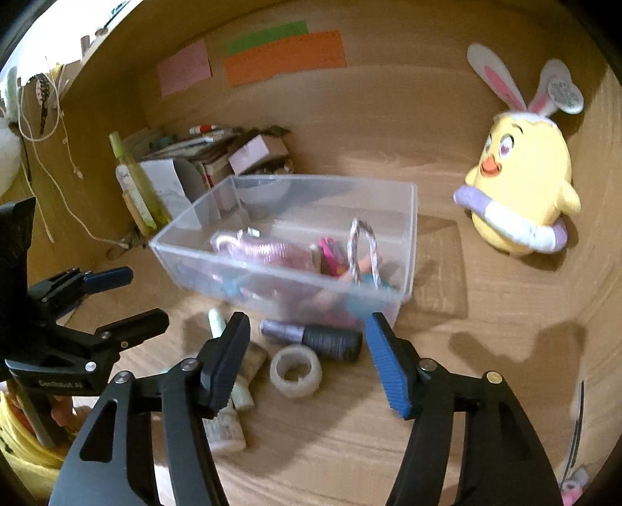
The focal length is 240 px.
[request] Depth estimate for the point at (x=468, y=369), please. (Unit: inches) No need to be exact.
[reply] 6 in or so.
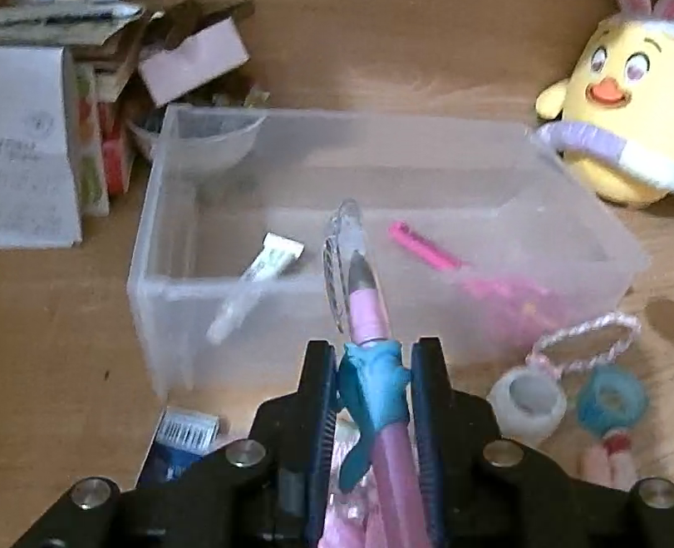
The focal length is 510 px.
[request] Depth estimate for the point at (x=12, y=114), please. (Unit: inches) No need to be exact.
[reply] 9 in or so.
